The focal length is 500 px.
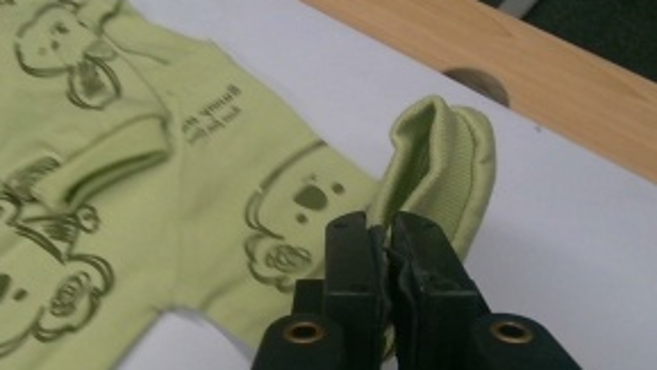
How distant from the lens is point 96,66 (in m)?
0.274

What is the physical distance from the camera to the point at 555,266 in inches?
8.86

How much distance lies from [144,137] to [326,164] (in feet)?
0.298

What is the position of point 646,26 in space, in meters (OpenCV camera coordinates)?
(0.880, -0.439, 1.374)

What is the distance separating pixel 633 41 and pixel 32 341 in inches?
60.74

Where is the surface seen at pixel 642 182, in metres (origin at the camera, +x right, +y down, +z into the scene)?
(0.164, -0.001, 0.254)

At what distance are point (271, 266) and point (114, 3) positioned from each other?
0.638 ft

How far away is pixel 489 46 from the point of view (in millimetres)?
334

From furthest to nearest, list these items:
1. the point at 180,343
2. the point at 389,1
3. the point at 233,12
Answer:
the point at 389,1 > the point at 233,12 > the point at 180,343

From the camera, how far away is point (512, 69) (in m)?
0.323

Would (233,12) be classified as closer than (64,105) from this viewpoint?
No

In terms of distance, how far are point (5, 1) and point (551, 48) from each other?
0.340 metres

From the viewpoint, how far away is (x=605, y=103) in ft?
1.015

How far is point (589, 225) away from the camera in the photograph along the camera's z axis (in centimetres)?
23.8

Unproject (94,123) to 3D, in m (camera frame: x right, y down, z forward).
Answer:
(-0.118, -0.031, 0.253)

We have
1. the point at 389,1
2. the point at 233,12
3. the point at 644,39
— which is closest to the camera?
the point at 233,12

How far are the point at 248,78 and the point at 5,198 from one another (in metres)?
0.132

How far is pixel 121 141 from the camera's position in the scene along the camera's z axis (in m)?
0.247

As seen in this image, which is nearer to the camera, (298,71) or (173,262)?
(173,262)

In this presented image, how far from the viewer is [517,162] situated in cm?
25.7

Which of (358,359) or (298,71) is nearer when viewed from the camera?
(358,359)

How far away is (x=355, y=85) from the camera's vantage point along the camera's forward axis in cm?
28.3

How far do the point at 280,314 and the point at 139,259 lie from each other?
67 mm
